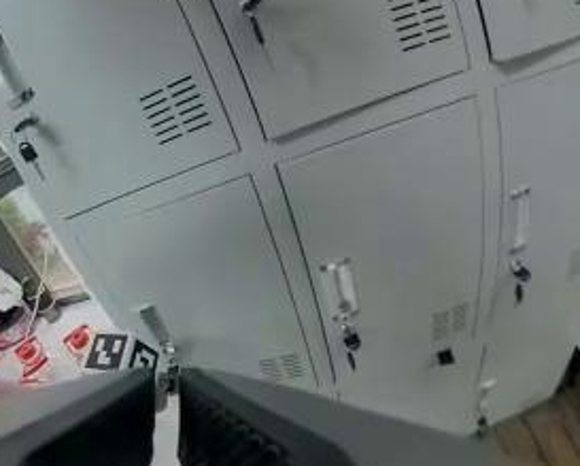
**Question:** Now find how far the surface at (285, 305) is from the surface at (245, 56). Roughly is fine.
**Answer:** About 0.34 metres.

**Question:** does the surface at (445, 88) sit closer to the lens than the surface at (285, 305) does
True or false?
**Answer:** True.

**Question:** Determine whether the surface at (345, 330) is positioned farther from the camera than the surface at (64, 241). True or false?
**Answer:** True.

